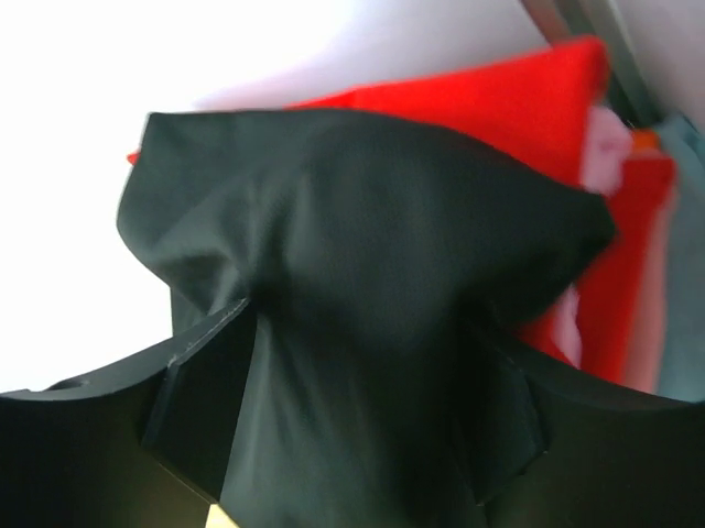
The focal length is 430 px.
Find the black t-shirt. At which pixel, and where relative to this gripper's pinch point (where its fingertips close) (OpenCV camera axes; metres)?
[364,252], offset (0.005, -0.021, -0.033)

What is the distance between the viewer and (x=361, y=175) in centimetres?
12.1

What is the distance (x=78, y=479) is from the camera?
0.06m

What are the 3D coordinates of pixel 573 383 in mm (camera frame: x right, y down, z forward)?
(41, 23, 80)

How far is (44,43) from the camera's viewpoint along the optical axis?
0.17 metres

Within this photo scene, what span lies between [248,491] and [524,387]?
4.59 inches

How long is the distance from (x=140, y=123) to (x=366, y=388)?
188mm

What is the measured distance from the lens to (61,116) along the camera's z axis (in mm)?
206

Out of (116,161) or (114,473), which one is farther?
(116,161)

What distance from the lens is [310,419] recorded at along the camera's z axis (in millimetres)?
126

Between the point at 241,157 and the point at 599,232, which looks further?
the point at 241,157

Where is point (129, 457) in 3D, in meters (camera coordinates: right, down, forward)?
(-0.038, 0.033, 0.072)

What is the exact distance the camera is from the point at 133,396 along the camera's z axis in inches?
2.90

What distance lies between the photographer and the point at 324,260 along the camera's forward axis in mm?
120

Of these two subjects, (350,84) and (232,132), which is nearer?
(232,132)

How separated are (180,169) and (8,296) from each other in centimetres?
26.2

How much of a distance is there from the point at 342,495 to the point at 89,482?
76 mm

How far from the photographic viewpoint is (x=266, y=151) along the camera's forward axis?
16.6 cm
